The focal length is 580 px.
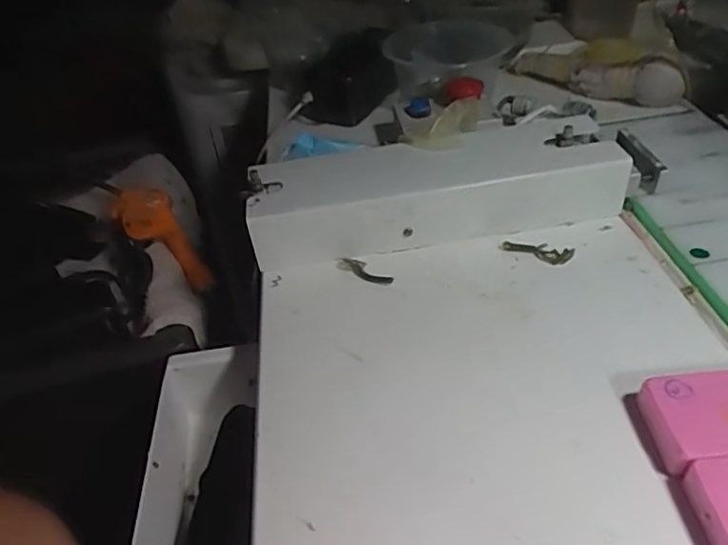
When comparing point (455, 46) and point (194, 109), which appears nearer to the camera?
point (455, 46)

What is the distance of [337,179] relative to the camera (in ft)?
1.290

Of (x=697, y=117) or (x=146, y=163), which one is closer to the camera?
(x=697, y=117)

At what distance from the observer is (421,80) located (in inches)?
21.76

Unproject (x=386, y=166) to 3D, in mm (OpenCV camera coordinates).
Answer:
(16, -74, 399)

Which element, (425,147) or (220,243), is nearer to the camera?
(425,147)

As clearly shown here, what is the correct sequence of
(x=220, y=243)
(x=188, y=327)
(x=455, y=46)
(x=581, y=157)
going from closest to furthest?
(x=581, y=157) < (x=188, y=327) < (x=455, y=46) < (x=220, y=243)

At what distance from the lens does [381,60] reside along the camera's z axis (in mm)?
498

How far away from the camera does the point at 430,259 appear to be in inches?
15.77

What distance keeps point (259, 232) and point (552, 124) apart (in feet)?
0.752

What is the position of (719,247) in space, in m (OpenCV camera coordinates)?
(0.223, -0.016, 0.361)

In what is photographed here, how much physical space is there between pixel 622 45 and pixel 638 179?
0.332 meters

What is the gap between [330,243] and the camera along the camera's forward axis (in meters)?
0.387

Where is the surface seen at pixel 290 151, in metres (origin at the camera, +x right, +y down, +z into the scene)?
(-0.060, -0.099, 0.470)

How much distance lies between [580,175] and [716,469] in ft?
0.671

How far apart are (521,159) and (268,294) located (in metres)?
0.196

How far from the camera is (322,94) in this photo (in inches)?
20.41

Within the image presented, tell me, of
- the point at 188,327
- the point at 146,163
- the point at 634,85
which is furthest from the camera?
the point at 146,163

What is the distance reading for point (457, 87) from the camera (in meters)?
0.466

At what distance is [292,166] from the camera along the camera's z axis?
422 millimetres

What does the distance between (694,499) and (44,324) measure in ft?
1.593

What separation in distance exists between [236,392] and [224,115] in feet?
1.700

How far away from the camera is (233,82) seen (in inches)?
32.48
